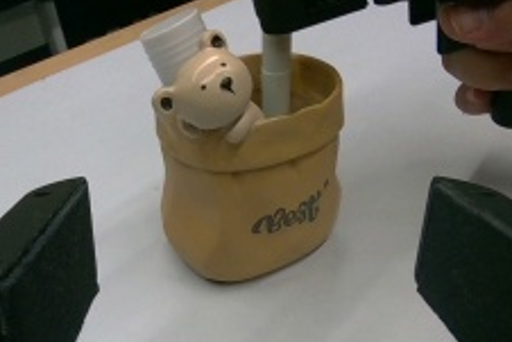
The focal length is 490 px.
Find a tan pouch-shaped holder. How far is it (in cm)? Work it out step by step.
Pixel: (250, 193)
Endpoints: (166, 173), (336, 163)
Apparent size = √((336 - 166)² + (173 - 163)²) = 170 px
Actual size ≈ 7.2 cm
Depth = focal length · actual size / apparent size = 490 · 7.2 / 170 = 20.8 cm
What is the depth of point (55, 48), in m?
1.772
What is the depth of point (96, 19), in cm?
234.5
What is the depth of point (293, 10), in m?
0.184
